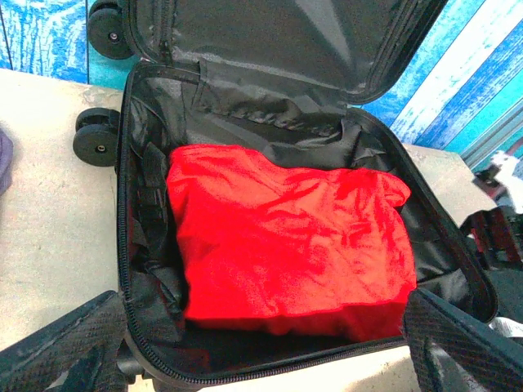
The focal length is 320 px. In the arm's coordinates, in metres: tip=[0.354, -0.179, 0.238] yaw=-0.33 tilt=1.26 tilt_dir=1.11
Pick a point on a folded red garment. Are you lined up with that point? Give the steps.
Folded red garment: at (286, 237)
Where the gripper would land if lowered straight down: (191, 389)
Gap right in the picture ≈ 0.087 m
Gap up in the picture ≈ 0.160 m
Picture right, in the arm's axes = (cos(yaw), sin(yaw)) = (cos(-0.33), sin(-0.33)) = (0.946, -0.324)
Picture up, in the arm's axes = (-sin(yaw), cos(yaw)) = (0.324, 0.946)
Move = gap right × picture right + gap up × picture up = 0.087 × (0.946, -0.324) + 0.160 × (0.324, 0.946) = (0.134, 0.123) m
New position = tip + move = (0.354, -0.179) + (0.134, 0.123) = (0.488, -0.056) m
Length of the move = √(0.134² + 0.123²) = 0.182 m
Lined up (within 0.02 m)? 0.182 ≥ 0.02, so no
